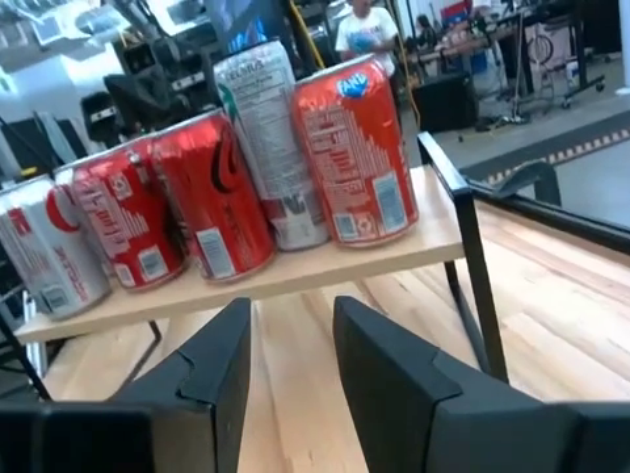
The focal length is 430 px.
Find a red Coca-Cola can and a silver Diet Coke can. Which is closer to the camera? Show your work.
Red Coca-Cola can: at (200, 163), depth ≈ 29.5 cm
Silver Diet Coke can: at (33, 221), depth ≈ 34.9 cm
Depths: 29.5 < 34.9
Closer to the camera: red Coca-Cola can
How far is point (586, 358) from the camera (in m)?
0.331
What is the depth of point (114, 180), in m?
0.342
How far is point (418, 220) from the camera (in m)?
0.319
